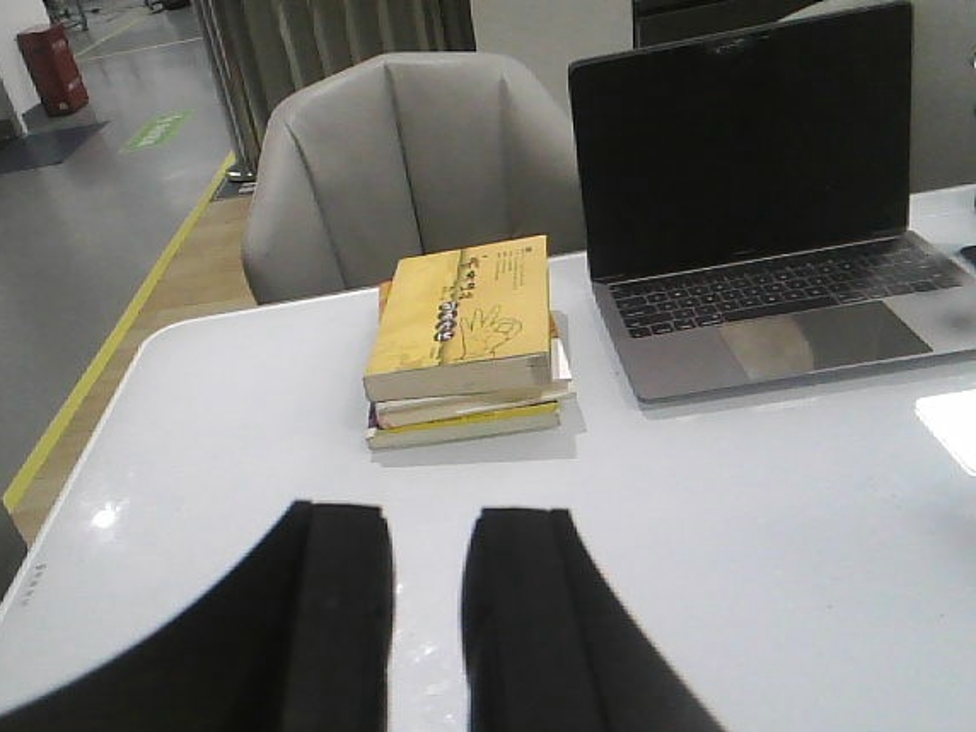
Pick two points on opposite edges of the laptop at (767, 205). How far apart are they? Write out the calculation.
Actual span ~ 29.6 cm
Opposite edges: (587, 238), (906, 180)
Span in the image = sqrt((906 - 587)**2 + (238 - 180)**2) = 324 px
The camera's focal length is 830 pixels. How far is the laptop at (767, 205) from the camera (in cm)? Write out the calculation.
Distance = focal length * actual span / span in the image = 830 * 29.6 / 324 = 75.8 cm
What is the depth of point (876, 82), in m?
0.75
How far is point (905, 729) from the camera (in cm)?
40.3
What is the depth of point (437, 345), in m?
0.66
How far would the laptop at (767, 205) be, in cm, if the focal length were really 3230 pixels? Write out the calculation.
Distance = focal length * actual span / span in the image = 3230 * 29.6 / 324 = 295.1 cm
